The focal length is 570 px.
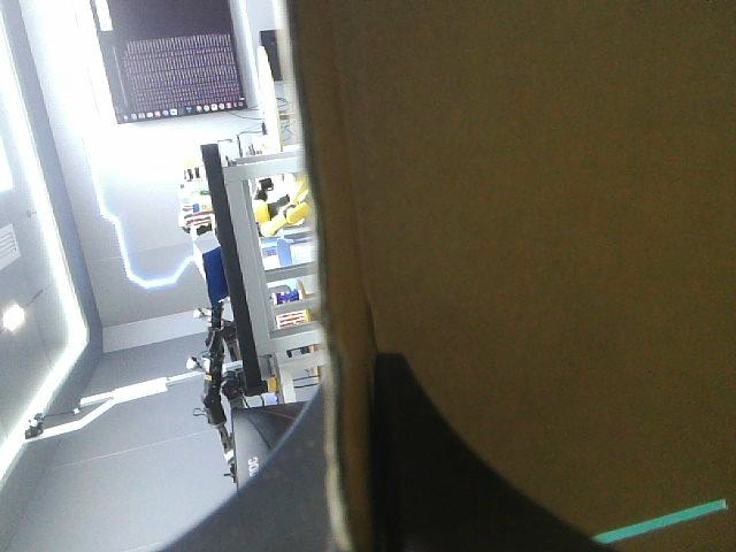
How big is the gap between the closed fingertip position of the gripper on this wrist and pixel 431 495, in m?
0.051

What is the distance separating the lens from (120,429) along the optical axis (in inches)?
169.08

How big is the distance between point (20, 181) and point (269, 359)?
3.584 m

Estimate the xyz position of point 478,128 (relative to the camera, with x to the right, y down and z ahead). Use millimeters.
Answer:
(34, -35, 167)

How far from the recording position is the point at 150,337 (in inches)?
207.97

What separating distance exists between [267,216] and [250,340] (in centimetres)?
189.6

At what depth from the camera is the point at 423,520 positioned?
0.063 m

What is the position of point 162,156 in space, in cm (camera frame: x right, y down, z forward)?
(-175.7, -79.7, 500.6)

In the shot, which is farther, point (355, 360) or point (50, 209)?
point (50, 209)

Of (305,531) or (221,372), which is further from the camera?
(221,372)

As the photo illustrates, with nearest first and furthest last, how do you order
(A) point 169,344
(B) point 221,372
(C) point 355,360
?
(C) point 355,360 < (B) point 221,372 < (A) point 169,344

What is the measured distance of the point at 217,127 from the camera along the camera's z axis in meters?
5.064

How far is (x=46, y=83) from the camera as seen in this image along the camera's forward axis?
4.652 meters

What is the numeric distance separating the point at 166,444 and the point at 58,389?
112.2 cm

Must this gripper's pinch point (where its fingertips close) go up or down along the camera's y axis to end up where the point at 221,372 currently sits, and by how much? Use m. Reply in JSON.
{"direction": "down", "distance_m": 0.413}

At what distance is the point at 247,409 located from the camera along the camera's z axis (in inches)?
71.65

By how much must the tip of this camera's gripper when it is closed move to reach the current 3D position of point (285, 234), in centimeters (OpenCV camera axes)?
(-50.8, -12.1, 358.8)

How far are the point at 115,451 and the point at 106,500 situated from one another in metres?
0.436

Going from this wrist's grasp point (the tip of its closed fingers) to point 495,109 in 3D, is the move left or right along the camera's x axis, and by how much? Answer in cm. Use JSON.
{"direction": "right", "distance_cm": 3.7}

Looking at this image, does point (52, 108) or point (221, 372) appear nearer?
point (221, 372)

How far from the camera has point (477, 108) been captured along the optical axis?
166 mm

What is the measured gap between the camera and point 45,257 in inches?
183.81

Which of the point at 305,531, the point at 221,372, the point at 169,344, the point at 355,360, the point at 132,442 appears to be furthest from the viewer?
the point at 169,344

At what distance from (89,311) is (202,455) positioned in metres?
1.938

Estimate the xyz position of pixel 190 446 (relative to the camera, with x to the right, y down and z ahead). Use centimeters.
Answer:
(-123.5, 142.4, 409.2)

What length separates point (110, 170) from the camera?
4930mm

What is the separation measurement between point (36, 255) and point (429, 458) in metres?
5.176
